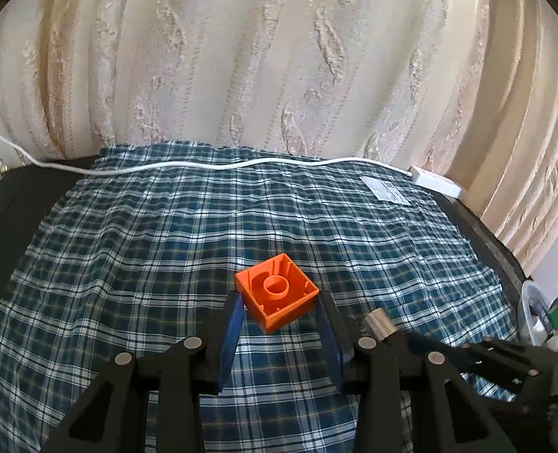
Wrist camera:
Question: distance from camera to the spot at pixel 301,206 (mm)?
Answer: 304 mm

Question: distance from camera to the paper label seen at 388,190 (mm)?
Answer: 402 mm

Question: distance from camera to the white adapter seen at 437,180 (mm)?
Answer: 463 mm

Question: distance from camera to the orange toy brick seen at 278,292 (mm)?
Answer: 120 mm

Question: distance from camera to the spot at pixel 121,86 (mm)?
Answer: 273 mm

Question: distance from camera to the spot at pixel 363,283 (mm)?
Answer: 220 mm

